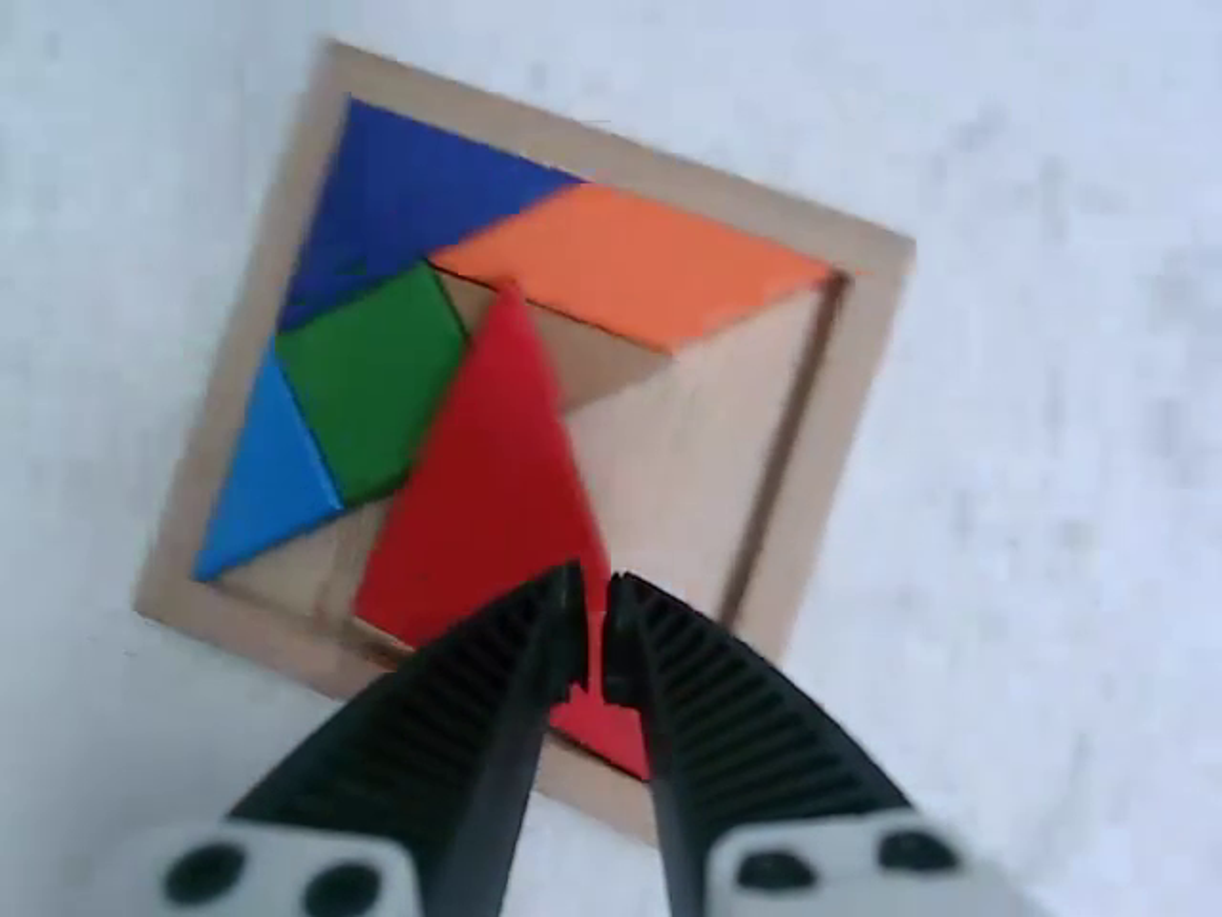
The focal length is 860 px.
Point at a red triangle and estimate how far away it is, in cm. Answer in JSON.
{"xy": [489, 511], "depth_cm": 16.0}
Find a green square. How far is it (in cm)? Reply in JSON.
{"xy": [371, 367], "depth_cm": 16.3}
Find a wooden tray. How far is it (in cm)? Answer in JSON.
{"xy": [715, 505], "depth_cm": 16.6}
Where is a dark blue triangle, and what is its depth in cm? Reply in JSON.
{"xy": [409, 190], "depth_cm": 16.2}
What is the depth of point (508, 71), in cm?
16.9
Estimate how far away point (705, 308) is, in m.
0.159
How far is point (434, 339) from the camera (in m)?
0.161
